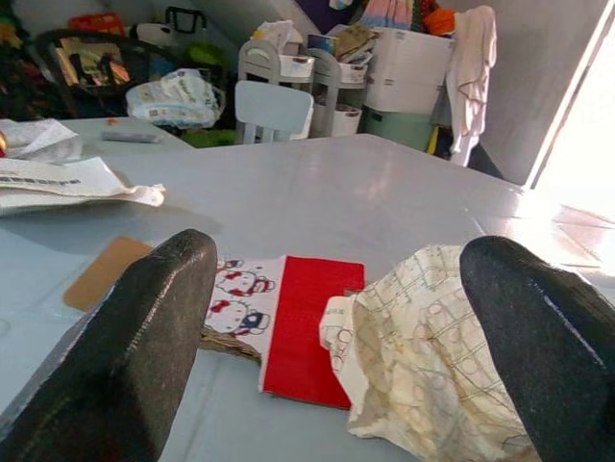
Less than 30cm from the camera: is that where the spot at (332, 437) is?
Yes
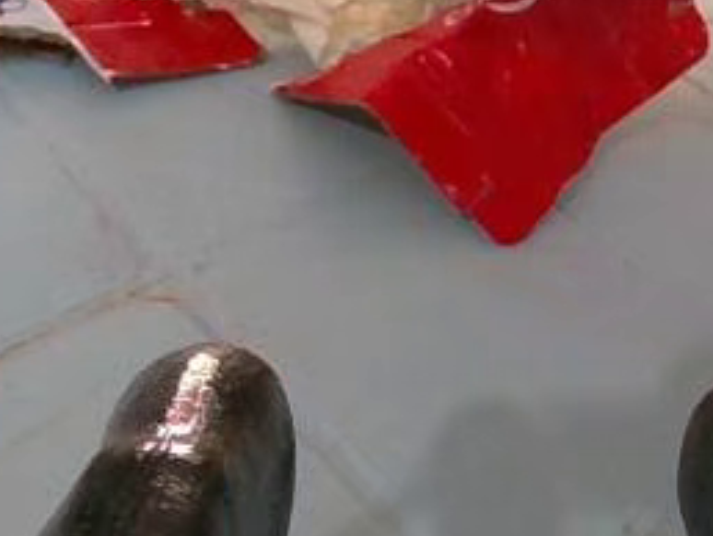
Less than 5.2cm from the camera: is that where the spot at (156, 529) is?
No
